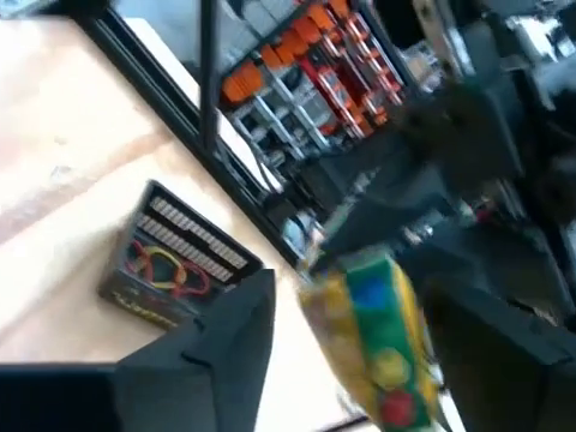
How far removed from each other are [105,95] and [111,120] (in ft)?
0.131

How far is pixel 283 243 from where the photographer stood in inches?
22.92

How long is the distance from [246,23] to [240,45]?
0.133m

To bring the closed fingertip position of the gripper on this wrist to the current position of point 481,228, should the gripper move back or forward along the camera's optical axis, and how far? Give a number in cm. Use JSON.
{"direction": "forward", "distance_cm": 4.4}

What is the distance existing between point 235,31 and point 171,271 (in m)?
2.366

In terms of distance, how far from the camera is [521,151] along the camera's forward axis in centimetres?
12.9

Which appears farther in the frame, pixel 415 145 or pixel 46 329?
pixel 46 329

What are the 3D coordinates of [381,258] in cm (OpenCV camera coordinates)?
(1.8, 0.8, 7.6)

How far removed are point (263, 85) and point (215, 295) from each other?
196.8 cm

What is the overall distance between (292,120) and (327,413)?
1810 millimetres

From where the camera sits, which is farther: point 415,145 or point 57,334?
point 57,334

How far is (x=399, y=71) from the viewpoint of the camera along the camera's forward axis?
1.887 metres

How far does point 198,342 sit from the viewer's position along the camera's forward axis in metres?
0.065

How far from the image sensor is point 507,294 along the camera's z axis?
14.1 centimetres

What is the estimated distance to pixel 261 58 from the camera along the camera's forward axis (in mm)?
2254

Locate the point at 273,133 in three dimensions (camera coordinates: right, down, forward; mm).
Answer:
(-79, -453, 2153)

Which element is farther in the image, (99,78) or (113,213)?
(99,78)

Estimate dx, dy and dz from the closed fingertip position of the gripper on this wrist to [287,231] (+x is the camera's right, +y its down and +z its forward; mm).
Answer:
(-17, 4, 482)

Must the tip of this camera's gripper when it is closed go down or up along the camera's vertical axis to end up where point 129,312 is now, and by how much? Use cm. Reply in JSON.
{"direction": "down", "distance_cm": 6.1}

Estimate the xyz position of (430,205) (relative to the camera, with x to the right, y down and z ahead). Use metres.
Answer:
(0.049, -0.004, 0.131)

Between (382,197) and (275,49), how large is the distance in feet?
7.464

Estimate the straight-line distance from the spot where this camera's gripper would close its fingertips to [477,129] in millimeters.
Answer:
65

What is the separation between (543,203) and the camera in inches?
5.39

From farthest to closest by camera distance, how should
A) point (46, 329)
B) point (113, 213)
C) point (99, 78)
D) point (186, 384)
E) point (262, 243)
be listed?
point (262, 243), point (99, 78), point (113, 213), point (46, 329), point (186, 384)

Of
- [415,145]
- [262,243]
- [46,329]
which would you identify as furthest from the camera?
[262,243]

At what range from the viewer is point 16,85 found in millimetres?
363

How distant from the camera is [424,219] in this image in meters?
0.131
